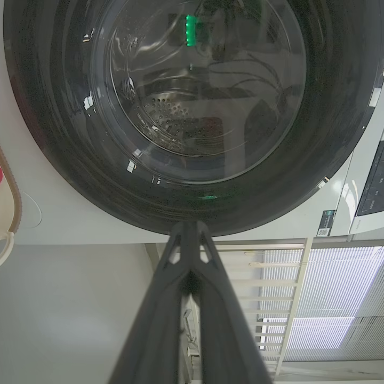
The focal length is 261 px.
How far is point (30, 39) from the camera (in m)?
0.327
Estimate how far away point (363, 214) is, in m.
0.480
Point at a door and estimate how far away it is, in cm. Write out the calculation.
Position in the image: (61, 133)
Edge pixels: (23, 118), (366, 118)
Size in the image = 366 - 23 = 343 px
True size ~ 48.2 cm
Depth = focal length * true size / size in the image = 261 * 48.2 / 343 = 36.7 cm
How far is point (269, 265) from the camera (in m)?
1.700
